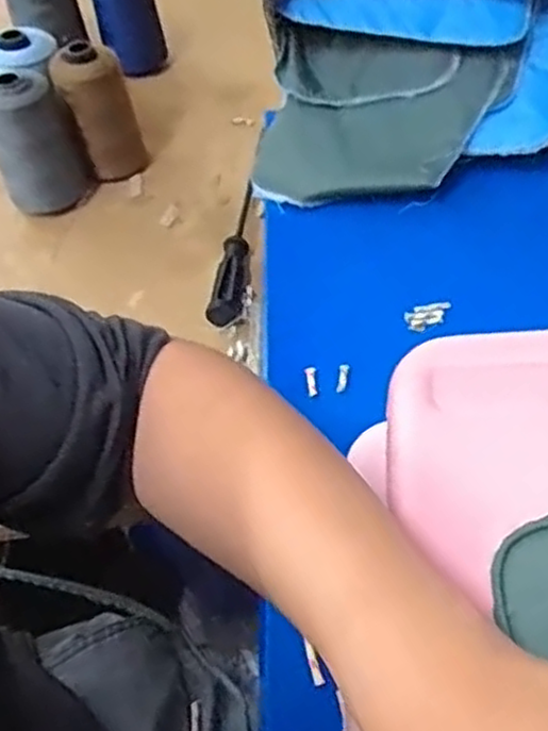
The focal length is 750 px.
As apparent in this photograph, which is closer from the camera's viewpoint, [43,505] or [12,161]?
[43,505]

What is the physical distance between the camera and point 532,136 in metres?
0.638

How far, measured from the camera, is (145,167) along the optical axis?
74.5 centimetres

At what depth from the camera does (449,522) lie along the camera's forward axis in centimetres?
31.9

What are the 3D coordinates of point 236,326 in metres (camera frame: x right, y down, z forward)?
(-0.029, -0.031, 0.609)

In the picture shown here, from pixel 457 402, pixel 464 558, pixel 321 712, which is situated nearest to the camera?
pixel 464 558

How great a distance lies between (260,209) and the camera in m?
0.679

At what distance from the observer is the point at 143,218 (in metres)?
0.704

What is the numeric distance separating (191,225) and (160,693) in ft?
1.326

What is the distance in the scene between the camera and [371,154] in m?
0.658

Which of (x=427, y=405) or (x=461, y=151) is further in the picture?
(x=461, y=151)

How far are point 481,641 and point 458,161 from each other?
508mm

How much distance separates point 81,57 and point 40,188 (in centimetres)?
11.8

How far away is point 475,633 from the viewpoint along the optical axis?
224 mm

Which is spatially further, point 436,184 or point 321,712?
point 436,184

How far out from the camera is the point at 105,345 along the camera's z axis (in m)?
0.343

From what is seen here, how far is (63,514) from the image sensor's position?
0.346 m

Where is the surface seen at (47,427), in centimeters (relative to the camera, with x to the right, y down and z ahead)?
(-9.1, 2.5, 31.6)

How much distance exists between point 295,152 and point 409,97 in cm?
11.0

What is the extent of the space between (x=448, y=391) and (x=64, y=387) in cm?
17.1

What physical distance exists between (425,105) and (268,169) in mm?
148

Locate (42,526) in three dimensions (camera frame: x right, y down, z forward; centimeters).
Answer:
(-10.3, 7.2, 34.5)

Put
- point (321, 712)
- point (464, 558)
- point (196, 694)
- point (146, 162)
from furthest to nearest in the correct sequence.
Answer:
point (146, 162) > point (196, 694) > point (321, 712) > point (464, 558)
